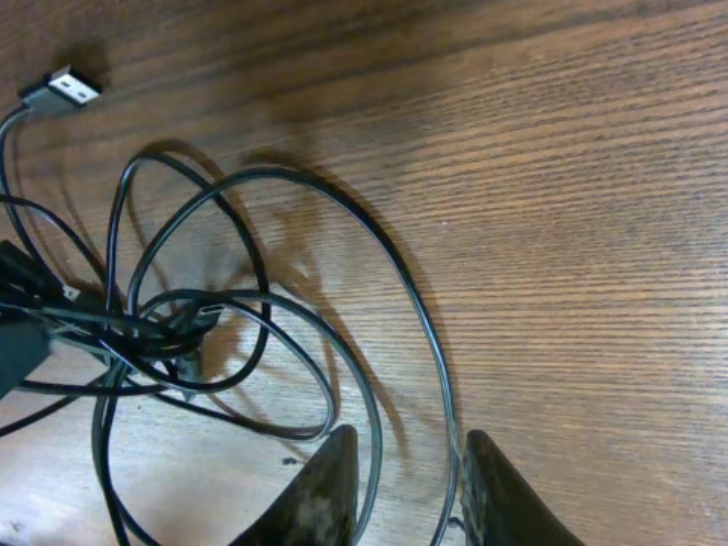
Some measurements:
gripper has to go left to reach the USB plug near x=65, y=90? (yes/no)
yes

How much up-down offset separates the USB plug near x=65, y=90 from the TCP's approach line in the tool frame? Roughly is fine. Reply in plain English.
I'd say 2 in up.

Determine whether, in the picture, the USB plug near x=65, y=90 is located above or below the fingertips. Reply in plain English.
The USB plug near x=65, y=90 appears above the fingertips in the picture.

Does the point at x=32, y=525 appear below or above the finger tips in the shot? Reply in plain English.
The point at x=32, y=525 appears below the finger tips in the shot.

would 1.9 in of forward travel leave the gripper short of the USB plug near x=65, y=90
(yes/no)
yes

